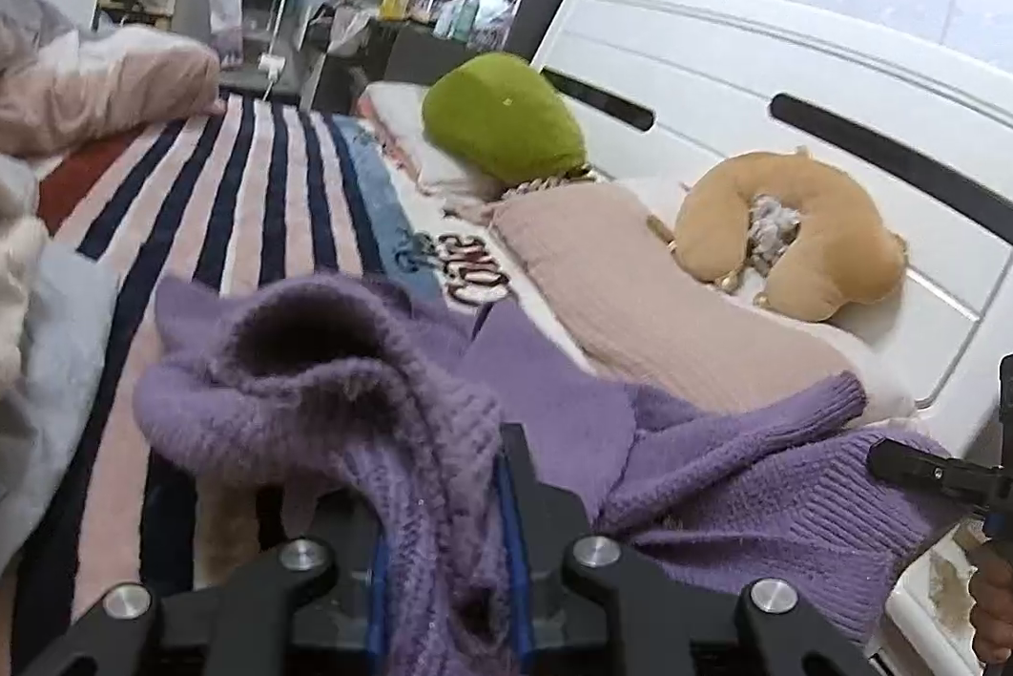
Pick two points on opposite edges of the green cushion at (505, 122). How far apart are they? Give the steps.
Physical size ~ 31.0 cm
Edge pixels: (422, 137), (572, 111)
Size in the image = sqrt((572 - 422)**2 + (137 - 111)**2) = 152 px
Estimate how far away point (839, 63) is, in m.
0.805
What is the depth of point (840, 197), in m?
0.716
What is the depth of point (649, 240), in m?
0.885
